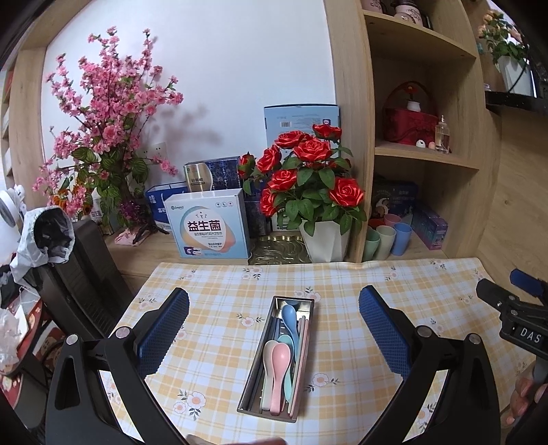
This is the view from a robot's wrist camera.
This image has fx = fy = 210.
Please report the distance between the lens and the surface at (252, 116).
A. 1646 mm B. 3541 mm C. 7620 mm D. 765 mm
D
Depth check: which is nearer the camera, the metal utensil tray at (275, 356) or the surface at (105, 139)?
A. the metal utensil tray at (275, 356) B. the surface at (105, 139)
A
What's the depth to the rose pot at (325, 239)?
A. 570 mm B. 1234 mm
A
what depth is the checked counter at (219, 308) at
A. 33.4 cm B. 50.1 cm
B
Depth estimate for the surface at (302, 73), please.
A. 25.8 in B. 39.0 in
A
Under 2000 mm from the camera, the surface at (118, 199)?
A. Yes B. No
A
